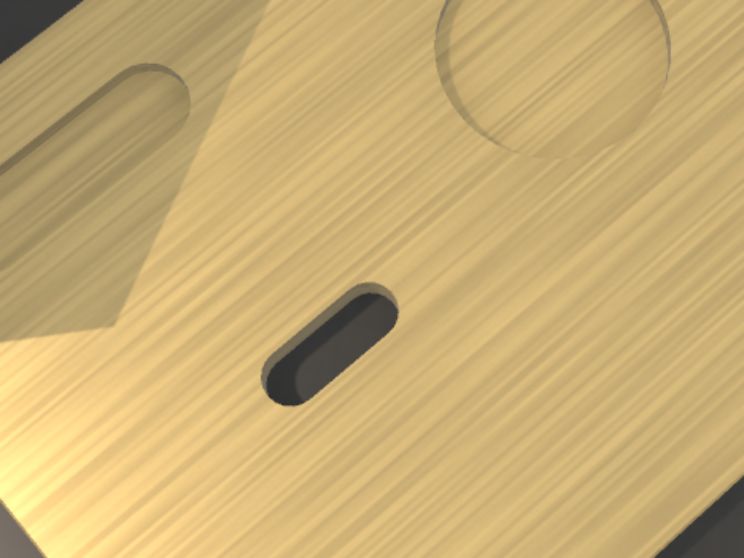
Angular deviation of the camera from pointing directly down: 15 deg
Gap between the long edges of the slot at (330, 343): 11 millimeters
